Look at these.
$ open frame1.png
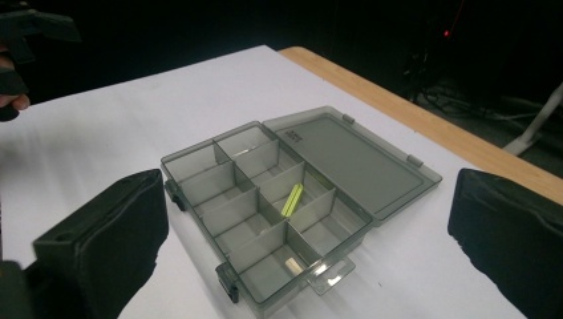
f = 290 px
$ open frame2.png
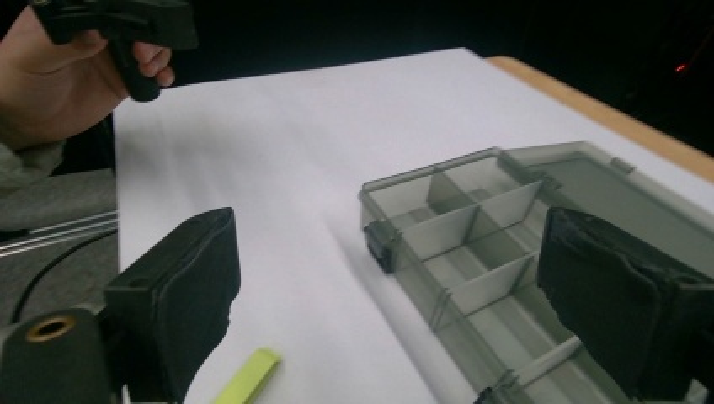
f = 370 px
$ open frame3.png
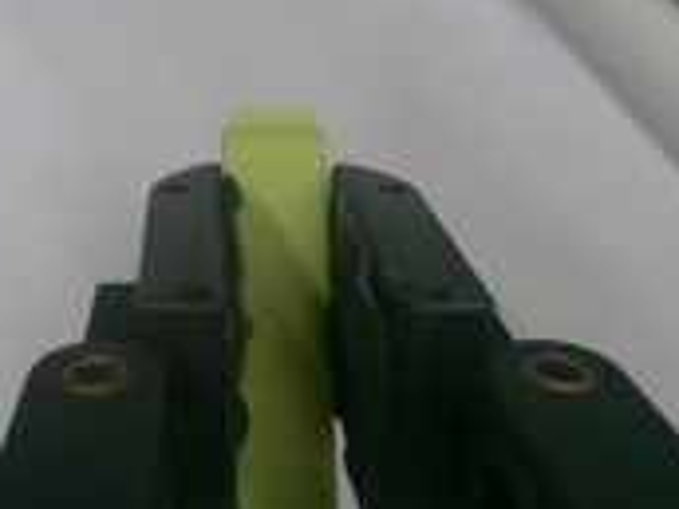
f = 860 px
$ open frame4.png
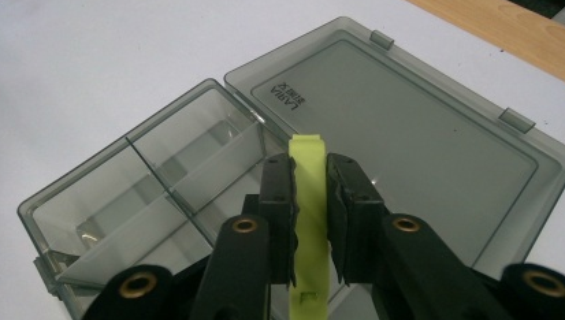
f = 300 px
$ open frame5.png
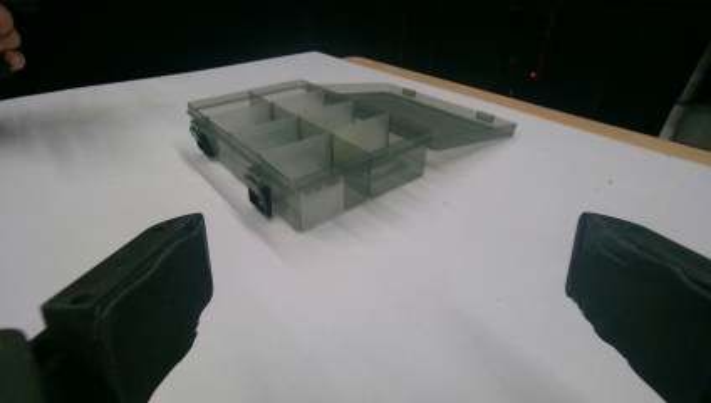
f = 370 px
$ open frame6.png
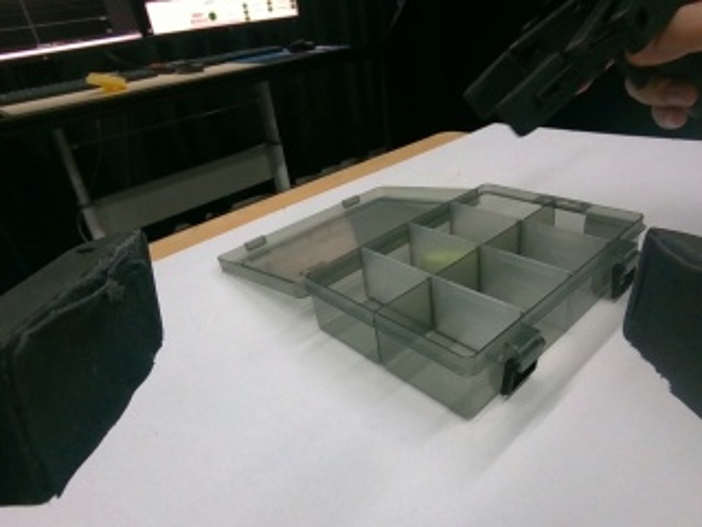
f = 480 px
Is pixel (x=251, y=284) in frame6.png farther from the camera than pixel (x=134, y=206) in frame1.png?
Yes.
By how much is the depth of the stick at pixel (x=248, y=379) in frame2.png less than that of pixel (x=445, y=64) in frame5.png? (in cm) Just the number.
143.9
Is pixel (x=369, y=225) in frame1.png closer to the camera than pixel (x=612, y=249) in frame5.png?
No.
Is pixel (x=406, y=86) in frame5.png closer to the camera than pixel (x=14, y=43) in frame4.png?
No.
